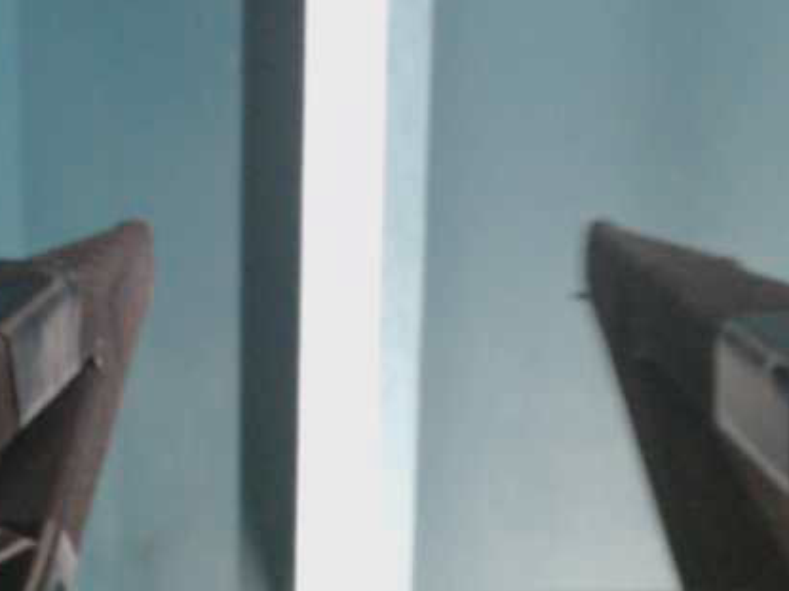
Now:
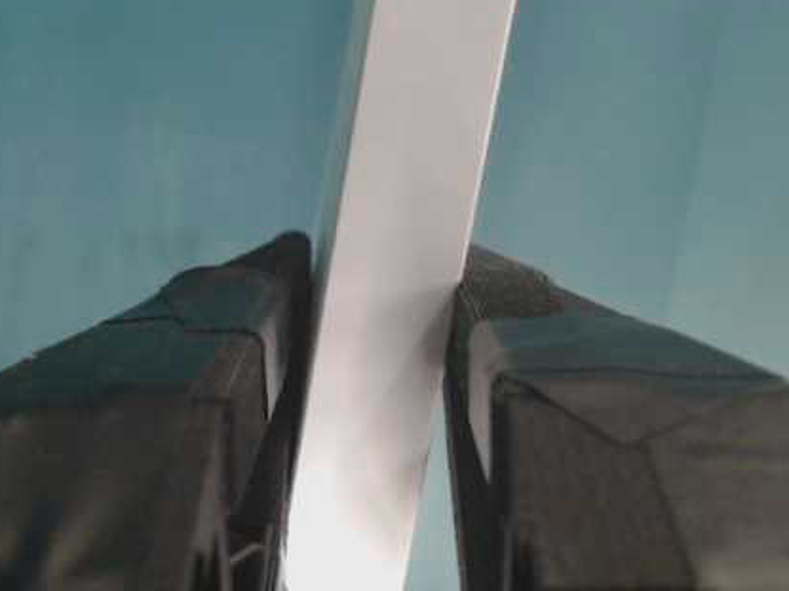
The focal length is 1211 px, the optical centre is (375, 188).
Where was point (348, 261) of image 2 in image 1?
moved
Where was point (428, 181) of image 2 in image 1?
moved
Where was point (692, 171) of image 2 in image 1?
out of view
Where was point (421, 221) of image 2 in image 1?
moved
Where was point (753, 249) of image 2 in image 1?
out of view
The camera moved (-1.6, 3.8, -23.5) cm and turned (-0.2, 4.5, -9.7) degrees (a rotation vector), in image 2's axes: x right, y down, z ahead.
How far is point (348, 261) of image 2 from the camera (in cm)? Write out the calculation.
In image 1: it moved, so can't triangulate
Estimated depth ≈ 13.0 cm
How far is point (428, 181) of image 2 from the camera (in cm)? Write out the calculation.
In image 1: it moved, so can't triangulate
Estimated depth ≈ 12.9 cm
